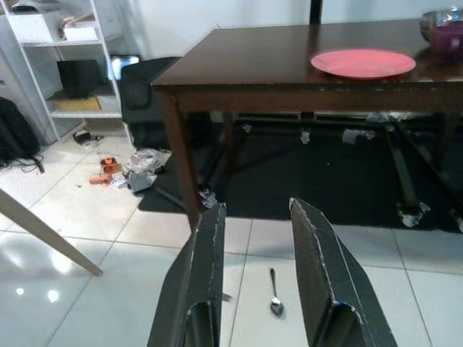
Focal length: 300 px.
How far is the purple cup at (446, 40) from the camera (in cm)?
64.5
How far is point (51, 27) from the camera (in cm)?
144.3
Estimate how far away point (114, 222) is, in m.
1.19
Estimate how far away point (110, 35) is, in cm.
147.4
